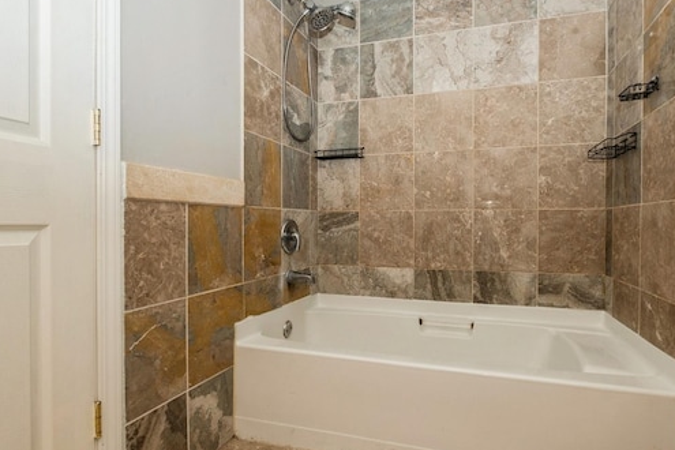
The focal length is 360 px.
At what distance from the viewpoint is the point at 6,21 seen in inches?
33.7

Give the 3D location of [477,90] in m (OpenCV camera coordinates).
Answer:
(0.78, -0.74, 1.92)

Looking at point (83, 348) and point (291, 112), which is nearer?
point (83, 348)

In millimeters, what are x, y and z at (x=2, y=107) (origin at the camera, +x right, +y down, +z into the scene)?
(-752, -266, 856)

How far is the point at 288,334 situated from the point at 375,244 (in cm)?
72

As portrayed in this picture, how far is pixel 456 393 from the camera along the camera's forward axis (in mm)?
1229

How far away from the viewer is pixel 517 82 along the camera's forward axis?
1.85 meters

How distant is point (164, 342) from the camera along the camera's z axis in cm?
122

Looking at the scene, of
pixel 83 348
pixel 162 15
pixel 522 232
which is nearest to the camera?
pixel 83 348

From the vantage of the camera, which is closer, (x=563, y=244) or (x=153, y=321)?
(x=153, y=321)

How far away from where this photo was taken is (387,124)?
211 centimetres

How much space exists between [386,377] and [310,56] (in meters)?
1.83

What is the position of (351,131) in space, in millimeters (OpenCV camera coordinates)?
(94, -572, 2190)

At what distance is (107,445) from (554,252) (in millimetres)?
1996

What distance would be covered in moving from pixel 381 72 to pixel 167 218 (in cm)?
151

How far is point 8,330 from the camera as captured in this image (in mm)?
866

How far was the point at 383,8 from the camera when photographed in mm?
2119

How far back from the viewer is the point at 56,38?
0.95 meters

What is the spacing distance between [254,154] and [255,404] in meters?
1.09

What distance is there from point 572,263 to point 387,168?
3.64 feet

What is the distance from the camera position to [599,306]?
1.73 m

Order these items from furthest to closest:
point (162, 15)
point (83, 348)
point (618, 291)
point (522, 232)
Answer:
1. point (522, 232)
2. point (618, 291)
3. point (162, 15)
4. point (83, 348)

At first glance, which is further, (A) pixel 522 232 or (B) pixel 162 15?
(A) pixel 522 232
